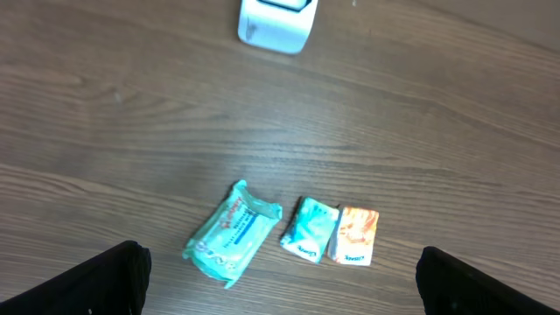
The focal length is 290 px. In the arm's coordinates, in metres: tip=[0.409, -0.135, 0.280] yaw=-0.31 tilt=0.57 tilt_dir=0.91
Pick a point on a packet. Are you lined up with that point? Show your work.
Packet: pixel (222, 246)
Where the gripper would land: (234, 201)
Gap right in the image ≈ -0.013 m
Gap up in the image ≈ -0.055 m
Image right, in the arm's axes = (cos(yaw), sin(yaw)) = (cos(-0.31), sin(-0.31)) = (0.952, -0.305)
Image up, in the arm's axes = (-sin(yaw), cos(yaw)) = (0.305, 0.952)
Move = gap right × image right + gap up × image up = -0.013 × (0.952, -0.305) + (-0.055) × (0.305, 0.952) = (-0.029, -0.048) m
New position = tip + move = (0.409, -0.135) + (-0.029, -0.048) = (0.380, -0.183) m
Distance to move = √((-0.029)² + (-0.048)²) = 0.056 m
Lined up (within 0.02 m)? 0.056 ≥ 0.02, so no
